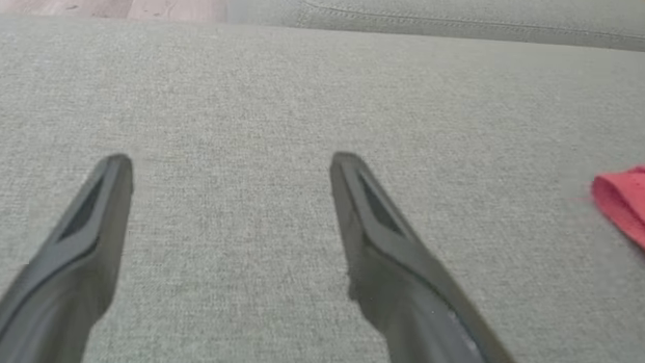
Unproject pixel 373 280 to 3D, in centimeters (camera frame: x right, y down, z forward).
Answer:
(0.8, 1.6, 8.8)

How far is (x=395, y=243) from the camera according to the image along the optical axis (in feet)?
0.285

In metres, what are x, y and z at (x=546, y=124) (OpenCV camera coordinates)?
(0.126, -0.033, 0.313)

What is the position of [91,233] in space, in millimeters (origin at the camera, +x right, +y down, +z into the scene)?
(-37, 9, 79)

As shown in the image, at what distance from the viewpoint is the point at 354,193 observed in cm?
9.8

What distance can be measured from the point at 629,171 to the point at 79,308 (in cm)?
25.9

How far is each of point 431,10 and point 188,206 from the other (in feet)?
1.566

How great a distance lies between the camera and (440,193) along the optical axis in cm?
24.3

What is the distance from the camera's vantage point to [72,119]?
0.238m

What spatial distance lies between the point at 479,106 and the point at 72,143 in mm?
229

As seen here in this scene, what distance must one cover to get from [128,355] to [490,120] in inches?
9.14

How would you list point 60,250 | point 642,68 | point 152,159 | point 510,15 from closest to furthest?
point 60,250
point 152,159
point 642,68
point 510,15

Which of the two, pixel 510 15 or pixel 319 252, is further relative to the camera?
pixel 510 15

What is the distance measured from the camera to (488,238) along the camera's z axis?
22.7 centimetres

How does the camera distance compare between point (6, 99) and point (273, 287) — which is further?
point (6, 99)

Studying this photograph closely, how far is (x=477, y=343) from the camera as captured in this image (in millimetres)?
73

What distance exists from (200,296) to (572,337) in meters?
0.131

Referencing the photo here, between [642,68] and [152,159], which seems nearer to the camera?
[152,159]

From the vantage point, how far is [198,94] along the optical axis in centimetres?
27.6

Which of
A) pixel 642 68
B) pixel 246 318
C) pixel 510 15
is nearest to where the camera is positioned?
pixel 246 318

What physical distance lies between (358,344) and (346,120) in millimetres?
133

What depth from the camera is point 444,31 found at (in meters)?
0.607

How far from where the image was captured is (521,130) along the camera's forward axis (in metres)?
0.301
